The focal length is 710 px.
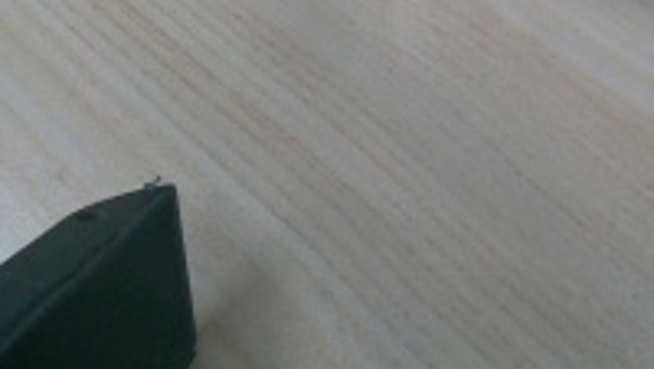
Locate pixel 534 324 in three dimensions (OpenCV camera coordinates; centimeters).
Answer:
(2.9, 2.0, 9.6)

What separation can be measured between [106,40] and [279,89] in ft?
0.106

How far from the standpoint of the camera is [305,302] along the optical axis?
4.08 inches

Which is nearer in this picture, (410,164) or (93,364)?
(93,364)

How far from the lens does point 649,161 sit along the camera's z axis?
10.2 cm

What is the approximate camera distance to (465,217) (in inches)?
4.11

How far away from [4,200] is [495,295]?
0.248 feet

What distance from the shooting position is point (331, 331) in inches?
3.98

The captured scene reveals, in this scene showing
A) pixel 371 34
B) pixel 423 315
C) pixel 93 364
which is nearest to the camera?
pixel 93 364

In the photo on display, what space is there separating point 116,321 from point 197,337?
3.1 centimetres

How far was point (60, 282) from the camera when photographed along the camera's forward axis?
0.069 meters

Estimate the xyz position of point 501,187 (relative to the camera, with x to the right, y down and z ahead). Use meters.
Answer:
(0.026, 0.001, 0.105)

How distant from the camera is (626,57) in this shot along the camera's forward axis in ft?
0.363

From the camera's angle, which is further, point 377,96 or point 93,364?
point 377,96

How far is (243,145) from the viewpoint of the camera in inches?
4.57

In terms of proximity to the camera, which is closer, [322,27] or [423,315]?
[423,315]

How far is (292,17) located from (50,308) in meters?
0.073

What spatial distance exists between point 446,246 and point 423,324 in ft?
0.039

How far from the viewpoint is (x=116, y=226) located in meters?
0.078

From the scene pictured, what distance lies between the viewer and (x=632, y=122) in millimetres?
105

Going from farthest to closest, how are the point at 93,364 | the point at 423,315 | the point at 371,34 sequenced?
the point at 371,34 > the point at 423,315 > the point at 93,364

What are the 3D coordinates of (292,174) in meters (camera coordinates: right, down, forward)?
(-0.005, -0.002, 0.113)

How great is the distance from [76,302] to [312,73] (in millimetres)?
61
